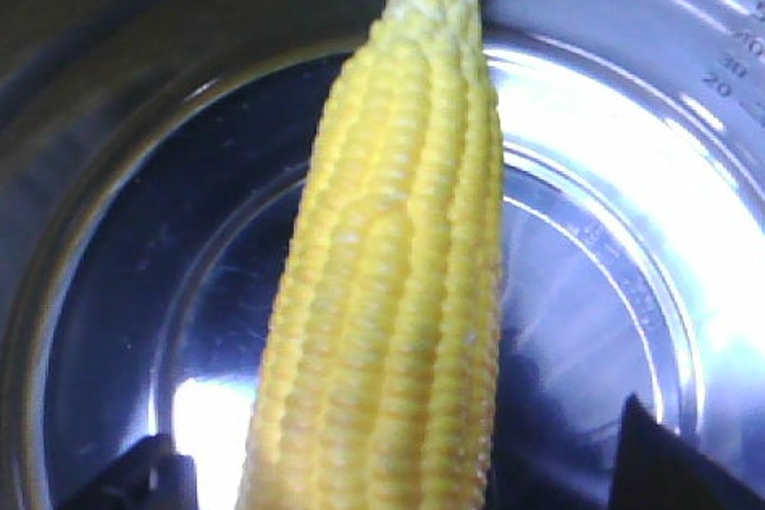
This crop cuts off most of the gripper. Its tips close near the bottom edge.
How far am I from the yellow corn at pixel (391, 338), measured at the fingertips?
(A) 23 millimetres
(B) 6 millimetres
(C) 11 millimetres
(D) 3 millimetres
A
